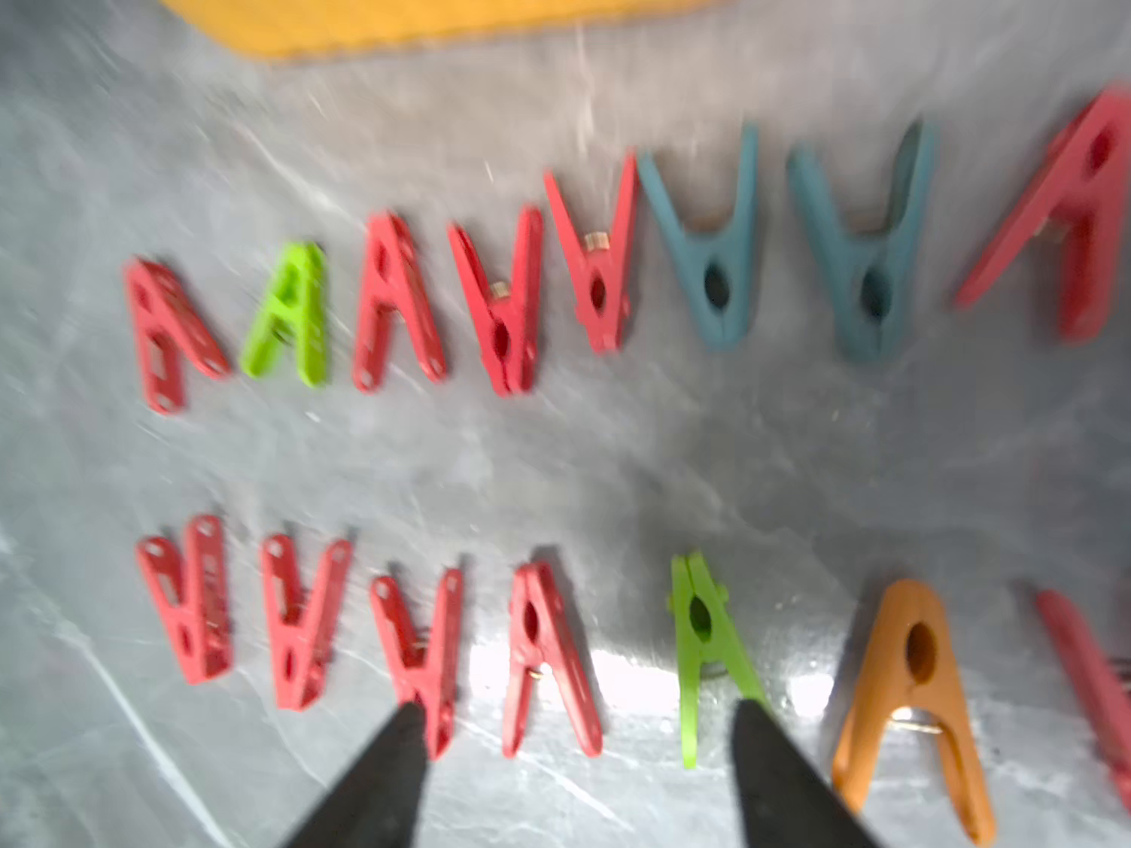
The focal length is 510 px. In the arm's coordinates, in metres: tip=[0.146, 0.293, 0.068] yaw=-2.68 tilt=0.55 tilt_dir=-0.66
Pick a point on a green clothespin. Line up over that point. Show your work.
Green clothespin: pixel (710, 641)
Going straight down, the gripper lands at: (618, 621)
Gap right in the picture ≈ 0.028 m
Gap up in the picture ≈ 0.000 m
Picture right, in the arm's axes = (cos(yaw), sin(yaw)) = (cos(-2.68), sin(-2.68)) = (-0.895, -0.445)
Picture up, in the arm's axes = (-sin(yaw), cos(yaw)) = (0.445, -0.895)
Move = gap right × picture right + gap up × picture up = 0.028 × (-0.895, -0.445) + 0.000 × (0.445, -0.895) = (-0.025, -0.012) m
New position = tip + move = (0.146, 0.293) + (-0.025, -0.012) = (0.121, 0.281) m
Length of the move = √((-0.025)² + (-0.012)²) = 0.028 m
Lined up before the move (within 0.02 m)? 0.028 ≥ 0.02, so no
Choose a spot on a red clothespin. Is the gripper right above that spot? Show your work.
Red clothespin: pixel (1077, 196)
Going straight down, the gripper lands at: (618, 621)
Gap right in the picture ≈ 0.114 m
Gap up in the picture ≈ 0.108 m
Picture right, in the arm's axes = (cos(yaw), sin(yaw)) = (cos(-2.68), sin(-2.68)) = (-0.895, -0.445)
Picture up, in the arm's axes = (-sin(yaw), cos(yaw)) = (0.445, -0.895)
Move = gap right × picture right + gap up × picture up = 0.114 × (-0.895, -0.445) + 0.108 × (0.445, -0.895) = (-0.054, -0.147) m
New position = tip + move = (0.146, 0.293) + (-0.054, -0.147) = (0.092, 0.146) m
Length of the move = √((-0.054)² + (-0.147)²) = 0.157 m
Lined up (within 0.02 m)? 0.157 ≥ 0.02, so no
